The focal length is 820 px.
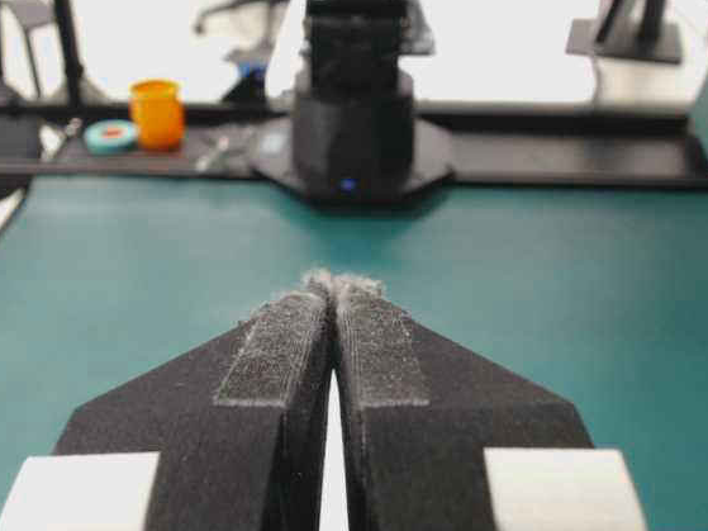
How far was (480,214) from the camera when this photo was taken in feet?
2.55

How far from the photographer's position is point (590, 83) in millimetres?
1093

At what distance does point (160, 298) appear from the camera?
649mm

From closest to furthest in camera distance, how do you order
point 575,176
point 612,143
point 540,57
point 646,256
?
point 646,256 → point 575,176 → point 612,143 → point 540,57

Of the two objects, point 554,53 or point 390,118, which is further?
point 554,53

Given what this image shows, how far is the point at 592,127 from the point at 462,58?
10.34 inches

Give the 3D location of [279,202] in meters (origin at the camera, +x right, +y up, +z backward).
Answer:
(-0.072, 0.061, -0.789)

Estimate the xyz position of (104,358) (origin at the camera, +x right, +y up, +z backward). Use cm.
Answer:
(-17.9, -6.6, -58.7)

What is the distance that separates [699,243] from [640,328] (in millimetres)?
158

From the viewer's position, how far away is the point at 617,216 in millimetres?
785

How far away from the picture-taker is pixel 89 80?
1042mm

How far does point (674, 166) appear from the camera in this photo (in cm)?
89.1

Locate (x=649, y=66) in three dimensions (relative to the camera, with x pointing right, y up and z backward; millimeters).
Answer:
(415, 280, -1164)

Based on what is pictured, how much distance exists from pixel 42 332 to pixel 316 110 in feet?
1.07

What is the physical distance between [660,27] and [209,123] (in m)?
0.73

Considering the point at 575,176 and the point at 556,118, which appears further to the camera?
the point at 556,118

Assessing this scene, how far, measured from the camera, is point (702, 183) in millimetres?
833

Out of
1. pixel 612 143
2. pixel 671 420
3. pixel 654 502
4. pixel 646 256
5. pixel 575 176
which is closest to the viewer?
pixel 654 502

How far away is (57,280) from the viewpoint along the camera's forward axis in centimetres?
66.6

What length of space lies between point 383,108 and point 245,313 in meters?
0.26

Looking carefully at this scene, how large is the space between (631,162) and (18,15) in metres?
1.09

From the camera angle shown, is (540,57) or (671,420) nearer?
(671,420)

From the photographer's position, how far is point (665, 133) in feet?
3.18
